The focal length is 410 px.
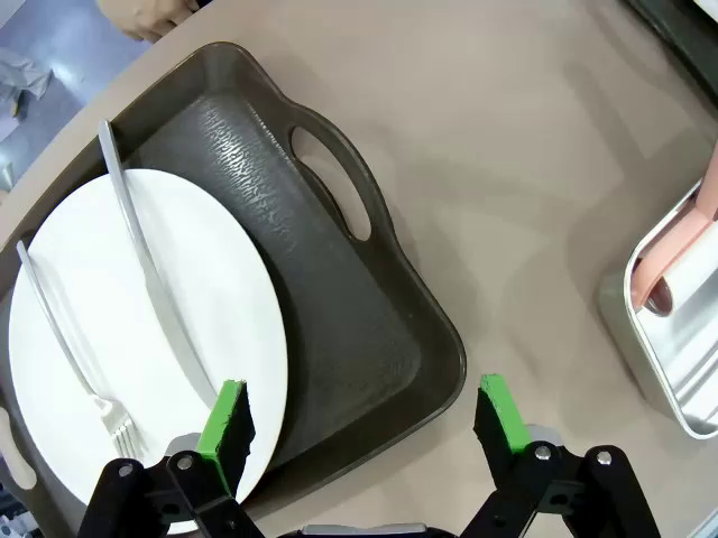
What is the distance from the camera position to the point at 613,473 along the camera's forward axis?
7.9 cm

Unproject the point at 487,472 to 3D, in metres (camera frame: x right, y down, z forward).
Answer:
(0.080, 0.122, 0.224)

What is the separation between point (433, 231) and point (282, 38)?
187 mm

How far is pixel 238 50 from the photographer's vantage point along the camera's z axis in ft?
0.799

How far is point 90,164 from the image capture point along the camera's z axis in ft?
0.817

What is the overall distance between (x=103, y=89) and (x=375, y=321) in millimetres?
311

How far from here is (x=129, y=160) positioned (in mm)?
270

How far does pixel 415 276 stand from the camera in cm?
22.0

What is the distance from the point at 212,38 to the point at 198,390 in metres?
0.270

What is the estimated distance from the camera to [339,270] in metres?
0.244

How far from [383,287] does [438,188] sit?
0.070 metres

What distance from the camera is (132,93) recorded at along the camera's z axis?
284mm

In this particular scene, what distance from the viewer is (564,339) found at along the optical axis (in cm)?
22.6

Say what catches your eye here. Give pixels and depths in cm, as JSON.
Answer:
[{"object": "round white plates", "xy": [214, 304], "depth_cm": 23.5}, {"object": "dark brown rectangular plastic-looking trays", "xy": [338, 304], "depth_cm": 24.2}, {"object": "silver metal knife", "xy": [149, 263], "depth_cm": 23.9}]

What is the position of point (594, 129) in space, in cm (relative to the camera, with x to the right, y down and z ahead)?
(16.3, -10.1, 23.6)
